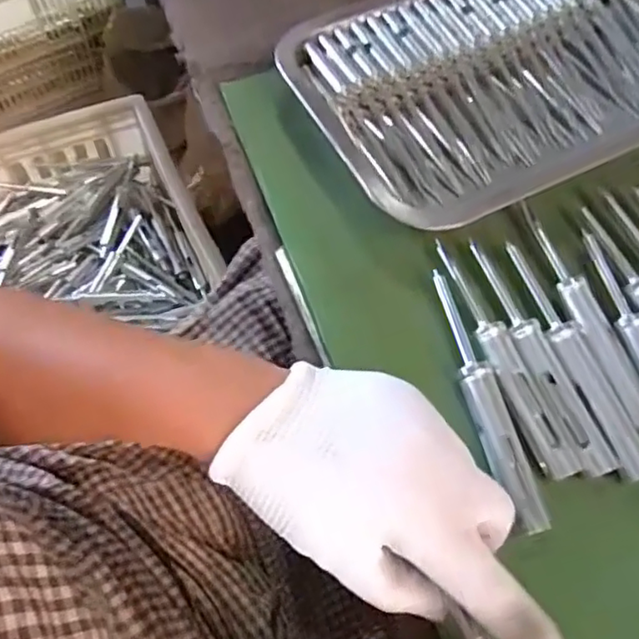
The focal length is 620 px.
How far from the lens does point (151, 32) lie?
3.397 ft

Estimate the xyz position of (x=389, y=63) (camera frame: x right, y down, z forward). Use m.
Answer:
(0.046, -0.172, 0.420)

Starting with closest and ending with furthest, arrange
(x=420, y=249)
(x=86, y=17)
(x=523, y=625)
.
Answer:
(x=523, y=625), (x=420, y=249), (x=86, y=17)

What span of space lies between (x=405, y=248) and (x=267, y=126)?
135 millimetres

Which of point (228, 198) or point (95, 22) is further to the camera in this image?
point (95, 22)

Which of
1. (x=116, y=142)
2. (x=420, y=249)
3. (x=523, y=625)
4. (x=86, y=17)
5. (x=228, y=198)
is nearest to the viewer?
(x=523, y=625)

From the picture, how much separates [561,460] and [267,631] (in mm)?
254

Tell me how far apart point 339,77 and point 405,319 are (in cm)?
16.7

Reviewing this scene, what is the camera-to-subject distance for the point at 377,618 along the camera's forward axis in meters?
0.467

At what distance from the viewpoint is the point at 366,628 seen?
1.518 feet

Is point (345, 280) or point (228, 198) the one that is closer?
point (345, 280)

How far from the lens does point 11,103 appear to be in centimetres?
109.3

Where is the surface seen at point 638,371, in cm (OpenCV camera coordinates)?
(17.2, 2.8, 34.0)

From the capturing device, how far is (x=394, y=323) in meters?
0.365

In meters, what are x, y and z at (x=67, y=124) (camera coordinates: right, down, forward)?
(-0.321, -0.248, 0.777)

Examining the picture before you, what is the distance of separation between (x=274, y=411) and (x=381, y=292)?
148mm

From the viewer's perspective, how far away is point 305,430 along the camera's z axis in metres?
0.241

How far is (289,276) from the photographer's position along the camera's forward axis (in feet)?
1.212

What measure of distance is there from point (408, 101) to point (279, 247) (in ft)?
0.474

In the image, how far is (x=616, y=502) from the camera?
326mm

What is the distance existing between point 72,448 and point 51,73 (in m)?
0.894

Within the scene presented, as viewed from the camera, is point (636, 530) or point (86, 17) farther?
point (86, 17)

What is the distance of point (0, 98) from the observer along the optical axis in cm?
106.8
